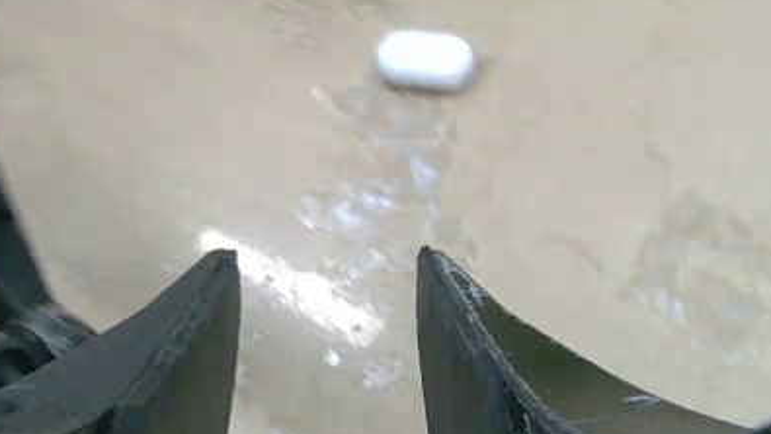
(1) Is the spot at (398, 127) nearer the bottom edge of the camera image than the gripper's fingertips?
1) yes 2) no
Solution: 2)
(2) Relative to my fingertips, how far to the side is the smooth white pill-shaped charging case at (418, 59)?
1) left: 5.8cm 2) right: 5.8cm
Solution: 2)
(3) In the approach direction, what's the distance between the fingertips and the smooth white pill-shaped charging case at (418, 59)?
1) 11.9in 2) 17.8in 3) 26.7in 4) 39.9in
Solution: 1)
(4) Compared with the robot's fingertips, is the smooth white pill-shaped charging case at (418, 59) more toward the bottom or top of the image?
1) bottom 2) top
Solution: 2)
